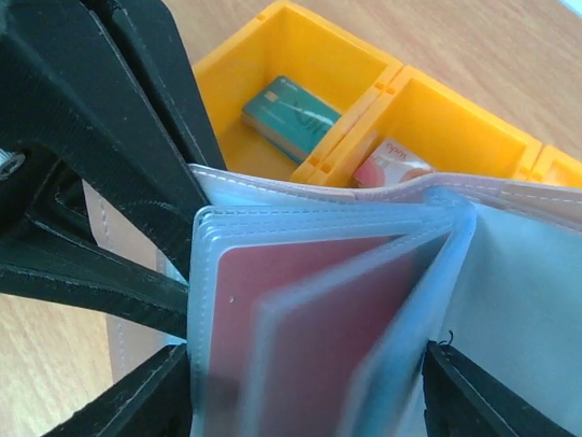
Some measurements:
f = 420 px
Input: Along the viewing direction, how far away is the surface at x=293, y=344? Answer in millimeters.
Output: 80 mm
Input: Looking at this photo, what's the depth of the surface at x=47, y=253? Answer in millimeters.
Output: 95 mm
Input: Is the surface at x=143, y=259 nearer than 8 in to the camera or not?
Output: yep
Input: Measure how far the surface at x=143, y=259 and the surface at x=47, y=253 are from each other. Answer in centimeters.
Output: 2.0 cm
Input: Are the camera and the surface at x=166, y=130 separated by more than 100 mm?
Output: nope
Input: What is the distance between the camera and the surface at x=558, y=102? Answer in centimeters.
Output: 43.2 cm
